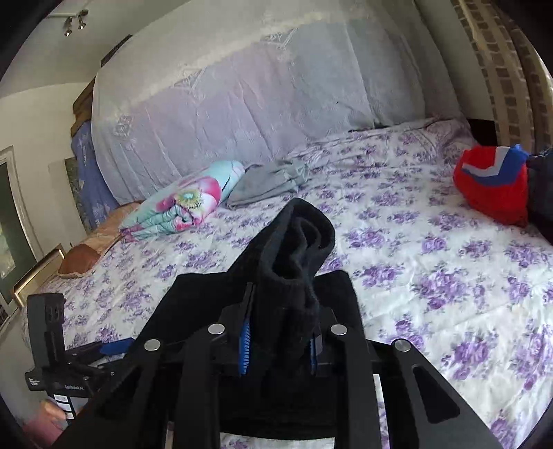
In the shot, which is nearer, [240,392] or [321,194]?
[240,392]

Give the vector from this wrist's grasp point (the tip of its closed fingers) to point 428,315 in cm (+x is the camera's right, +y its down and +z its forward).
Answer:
(15.0, 4.4, 3.3)

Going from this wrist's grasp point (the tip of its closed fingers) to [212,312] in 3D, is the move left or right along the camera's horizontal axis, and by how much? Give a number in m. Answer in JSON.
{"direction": "left", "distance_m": 0.079}

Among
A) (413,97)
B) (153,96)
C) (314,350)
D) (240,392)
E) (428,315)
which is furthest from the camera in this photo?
(153,96)

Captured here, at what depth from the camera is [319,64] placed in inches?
23.85

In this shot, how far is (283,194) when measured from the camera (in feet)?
2.08

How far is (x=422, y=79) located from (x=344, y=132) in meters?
0.46

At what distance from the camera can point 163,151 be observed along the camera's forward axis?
2.938ft

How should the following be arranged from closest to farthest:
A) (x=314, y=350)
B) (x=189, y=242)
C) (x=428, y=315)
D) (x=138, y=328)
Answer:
(x=314, y=350), (x=428, y=315), (x=138, y=328), (x=189, y=242)

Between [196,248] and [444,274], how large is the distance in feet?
1.56

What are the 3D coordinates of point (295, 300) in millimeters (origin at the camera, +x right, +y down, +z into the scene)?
(6, 23, 74)

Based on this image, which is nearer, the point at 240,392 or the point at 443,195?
the point at 240,392

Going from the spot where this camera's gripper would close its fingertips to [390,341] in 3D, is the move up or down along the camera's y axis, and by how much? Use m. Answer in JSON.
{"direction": "down", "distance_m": 0.059}

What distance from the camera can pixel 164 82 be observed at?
2.360 ft

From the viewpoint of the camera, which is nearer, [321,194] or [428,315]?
[428,315]

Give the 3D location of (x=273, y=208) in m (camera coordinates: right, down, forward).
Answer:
(-0.011, -0.072, 0.563)

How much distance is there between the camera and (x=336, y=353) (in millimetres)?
66

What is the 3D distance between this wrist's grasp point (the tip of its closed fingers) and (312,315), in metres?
0.06

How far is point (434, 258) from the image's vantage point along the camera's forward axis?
0.22 meters

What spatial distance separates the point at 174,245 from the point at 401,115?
2.971 ft

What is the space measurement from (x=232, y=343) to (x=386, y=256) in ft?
0.85

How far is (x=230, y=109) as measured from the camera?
2.570 feet

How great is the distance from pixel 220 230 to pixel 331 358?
505 mm

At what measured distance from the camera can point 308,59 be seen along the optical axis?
23.95 inches

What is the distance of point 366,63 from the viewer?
0.56 metres

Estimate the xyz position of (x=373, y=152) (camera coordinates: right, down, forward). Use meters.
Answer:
(0.322, -0.278, 0.622)

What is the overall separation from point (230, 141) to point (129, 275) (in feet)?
2.25
